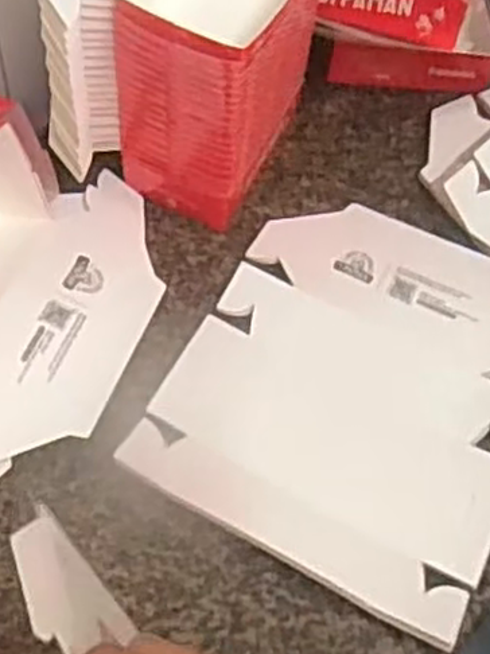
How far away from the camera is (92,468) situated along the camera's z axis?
768 mm

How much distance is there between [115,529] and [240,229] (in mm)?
308

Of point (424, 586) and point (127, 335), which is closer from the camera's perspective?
point (424, 586)

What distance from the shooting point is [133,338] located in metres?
0.829

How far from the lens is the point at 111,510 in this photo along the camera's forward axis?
2.472 feet

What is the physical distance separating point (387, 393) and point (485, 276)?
0.145 m

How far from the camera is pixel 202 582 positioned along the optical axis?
737 millimetres

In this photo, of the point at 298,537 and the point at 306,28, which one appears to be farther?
the point at 306,28

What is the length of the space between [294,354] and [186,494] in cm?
16.4

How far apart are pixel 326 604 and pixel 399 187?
0.420m

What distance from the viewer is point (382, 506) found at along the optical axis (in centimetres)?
78.2

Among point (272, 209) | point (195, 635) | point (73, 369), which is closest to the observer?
point (195, 635)

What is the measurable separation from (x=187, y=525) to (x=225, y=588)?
0.055 meters

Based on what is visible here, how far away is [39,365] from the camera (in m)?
0.784

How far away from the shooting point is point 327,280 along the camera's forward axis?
866mm

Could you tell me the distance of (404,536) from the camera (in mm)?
765

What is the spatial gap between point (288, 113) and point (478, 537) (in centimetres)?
45.2

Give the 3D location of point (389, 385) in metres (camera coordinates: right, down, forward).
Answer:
(0.127, 0.050, 0.836)

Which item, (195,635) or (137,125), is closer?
(195,635)

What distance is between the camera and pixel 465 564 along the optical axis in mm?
749

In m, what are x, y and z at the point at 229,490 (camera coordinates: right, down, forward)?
(-0.013, 0.129, 0.770)

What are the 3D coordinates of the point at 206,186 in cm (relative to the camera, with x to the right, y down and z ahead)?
(-3.6, -13.0, 84.9)

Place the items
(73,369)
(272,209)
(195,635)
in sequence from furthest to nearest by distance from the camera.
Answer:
(272,209) → (73,369) → (195,635)
